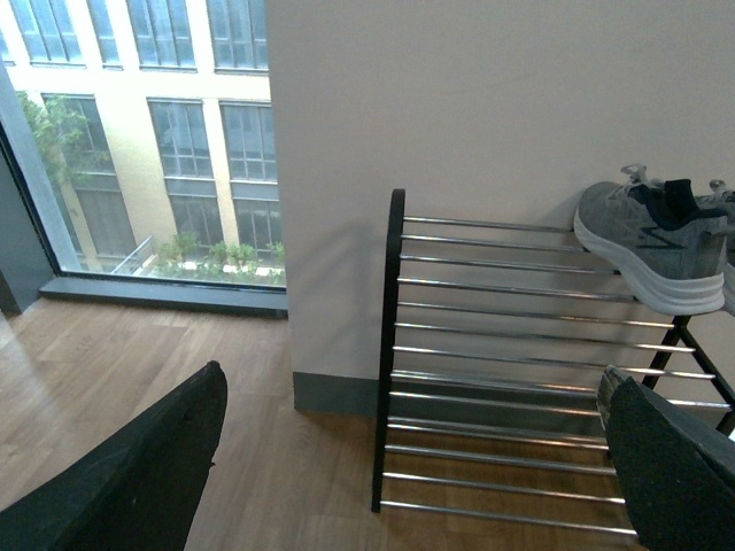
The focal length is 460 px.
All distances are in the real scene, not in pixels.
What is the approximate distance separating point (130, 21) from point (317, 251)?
701 millimetres

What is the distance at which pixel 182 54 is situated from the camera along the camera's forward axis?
3.166ft

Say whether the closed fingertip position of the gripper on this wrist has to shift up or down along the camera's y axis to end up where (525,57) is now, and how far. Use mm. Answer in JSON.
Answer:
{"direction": "up", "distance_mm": 270}

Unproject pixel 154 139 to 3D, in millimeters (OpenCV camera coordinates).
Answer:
(-513, -343, 1098)

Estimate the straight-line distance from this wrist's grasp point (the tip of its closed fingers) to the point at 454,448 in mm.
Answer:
780

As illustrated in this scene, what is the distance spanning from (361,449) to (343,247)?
0.397 metres

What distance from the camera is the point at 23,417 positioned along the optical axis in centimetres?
97.1

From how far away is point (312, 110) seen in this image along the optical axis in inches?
22.28

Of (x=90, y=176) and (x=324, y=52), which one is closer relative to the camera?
(x=324, y=52)

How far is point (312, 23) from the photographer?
512 millimetres

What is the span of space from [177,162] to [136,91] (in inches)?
6.94

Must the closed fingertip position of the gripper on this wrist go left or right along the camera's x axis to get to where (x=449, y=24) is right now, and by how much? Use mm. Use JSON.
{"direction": "right", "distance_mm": 81}

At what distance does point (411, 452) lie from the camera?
80.0 centimetres

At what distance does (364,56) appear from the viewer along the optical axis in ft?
1.719

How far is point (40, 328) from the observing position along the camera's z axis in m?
1.225

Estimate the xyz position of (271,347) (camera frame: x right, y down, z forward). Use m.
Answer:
(-0.226, 0.155, 1.085)

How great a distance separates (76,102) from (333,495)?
1.054 m

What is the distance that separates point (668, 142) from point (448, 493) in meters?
0.606

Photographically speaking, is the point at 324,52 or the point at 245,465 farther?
the point at 245,465

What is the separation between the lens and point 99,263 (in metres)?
1.359

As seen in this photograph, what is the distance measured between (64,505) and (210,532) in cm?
78.8

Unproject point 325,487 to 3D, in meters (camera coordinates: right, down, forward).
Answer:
(-0.072, 0.353, 0.785)

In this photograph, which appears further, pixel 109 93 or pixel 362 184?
pixel 109 93

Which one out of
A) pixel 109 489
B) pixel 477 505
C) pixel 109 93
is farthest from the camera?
pixel 109 93

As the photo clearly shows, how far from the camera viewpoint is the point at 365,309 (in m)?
0.732

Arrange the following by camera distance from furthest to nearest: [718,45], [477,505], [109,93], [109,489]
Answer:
[109,93]
[477,505]
[718,45]
[109,489]

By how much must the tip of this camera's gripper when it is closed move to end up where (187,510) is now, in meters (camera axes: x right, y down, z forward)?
(-0.042, 0.021, -0.018)
